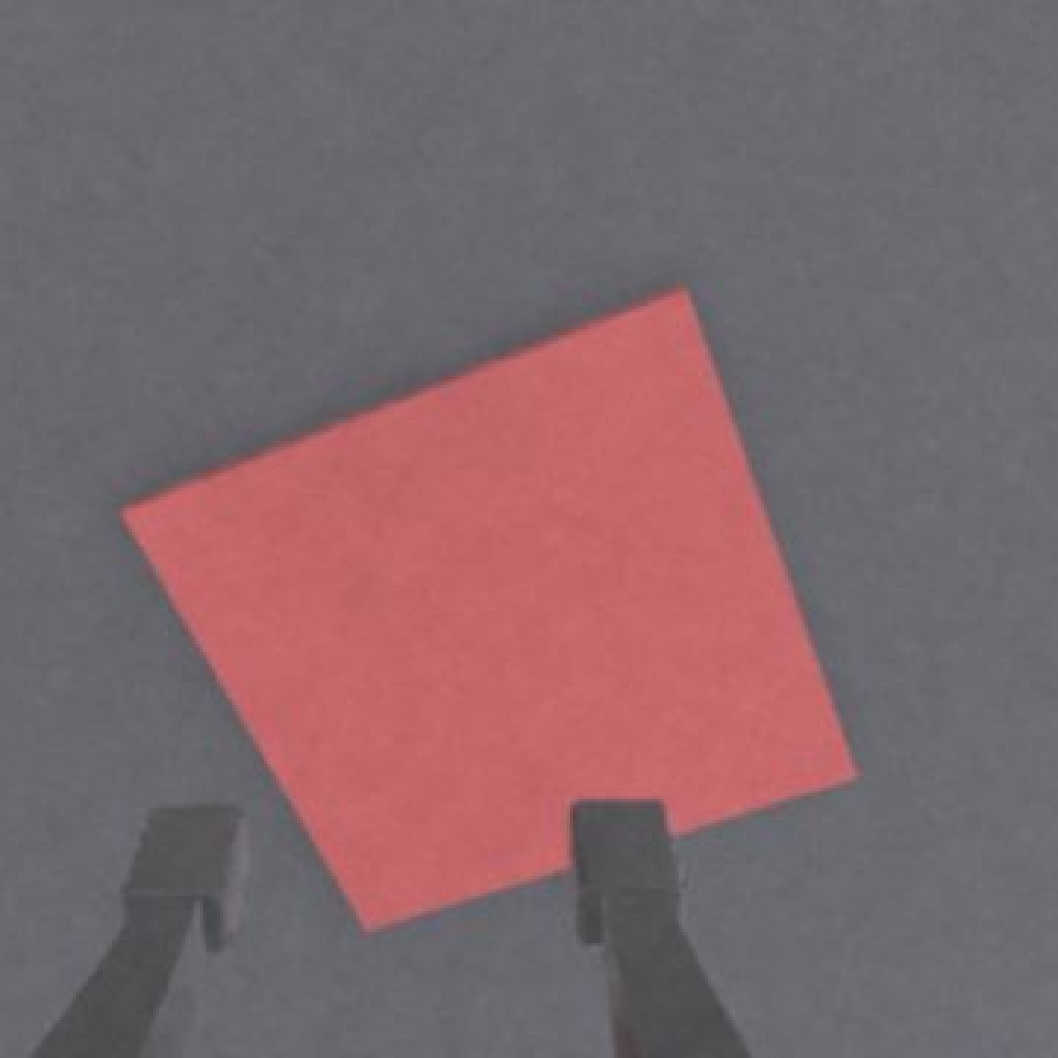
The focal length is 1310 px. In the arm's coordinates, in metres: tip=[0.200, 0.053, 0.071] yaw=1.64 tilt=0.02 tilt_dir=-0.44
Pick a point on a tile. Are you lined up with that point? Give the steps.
Tile: pixel (504, 612)
Going straight down, the gripper lands at: (419, 653)
Gap right in the picture: about 0.011 m
Gap up in the picture: about 0.006 m
Picture right, in the arm's axes = (cos(yaw), sin(yaw)) = (cos(1.64), sin(1.64)) = (-0.069, 0.998)
Picture up, in the arm's axes = (-sin(yaw), cos(yaw)) = (-0.998, -0.069)
Move = gap right * picture right + gap up * picture up = 0.011 * (-0.069, 0.998) + 0.006 * (-0.998, -0.069) = (-0.007, 0.011) m
Goal = tip + move = (0.200, 0.053) + (-0.007, 0.011) = (0.193, 0.064) m
Distance to move = sqrt((-0.007)^2 + 0.011^2) = 0.013 m
Lined up (within 0.02 m)? 0.013 < 0.02, so yes
